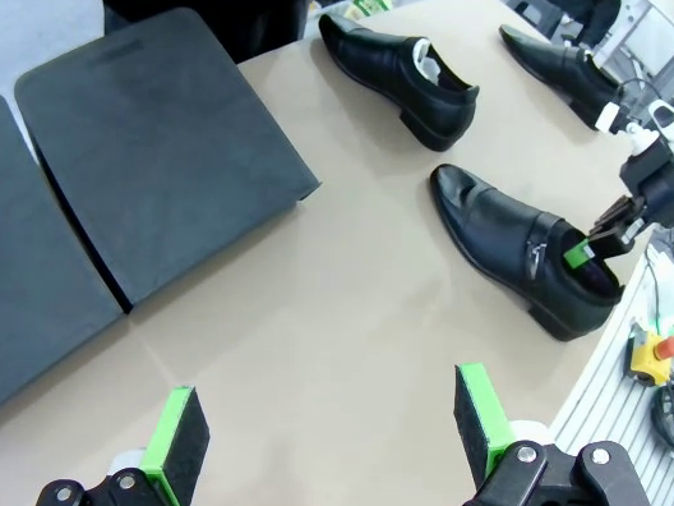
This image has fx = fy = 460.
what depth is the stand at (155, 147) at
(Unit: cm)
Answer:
38.7
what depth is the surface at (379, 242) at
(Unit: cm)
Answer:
51.4
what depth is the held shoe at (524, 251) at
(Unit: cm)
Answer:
49.0
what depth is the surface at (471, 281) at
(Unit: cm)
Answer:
52.6
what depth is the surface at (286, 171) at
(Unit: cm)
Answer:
43.8
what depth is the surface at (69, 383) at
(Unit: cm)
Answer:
35.9
